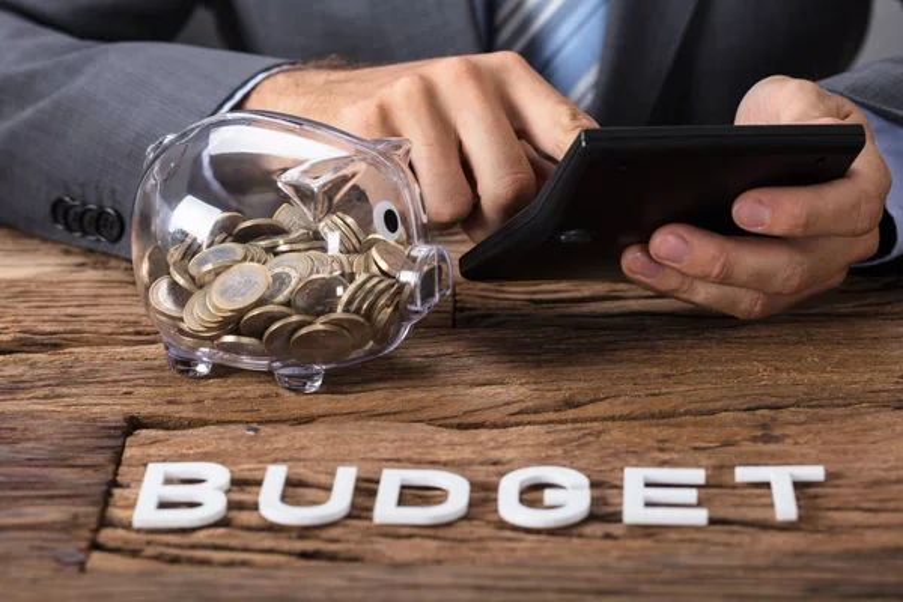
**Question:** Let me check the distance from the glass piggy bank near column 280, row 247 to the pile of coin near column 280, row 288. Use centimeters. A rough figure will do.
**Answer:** 2 centimeters.

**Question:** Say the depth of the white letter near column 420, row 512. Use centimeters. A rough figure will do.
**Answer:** 59 centimeters.

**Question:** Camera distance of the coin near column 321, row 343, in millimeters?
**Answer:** 664 millimeters.

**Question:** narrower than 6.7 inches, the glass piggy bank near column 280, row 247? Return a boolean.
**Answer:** True

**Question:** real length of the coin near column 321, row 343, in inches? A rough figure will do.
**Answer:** 1 inch.

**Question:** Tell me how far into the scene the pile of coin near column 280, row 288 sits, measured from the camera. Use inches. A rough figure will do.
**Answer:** 26 inches.

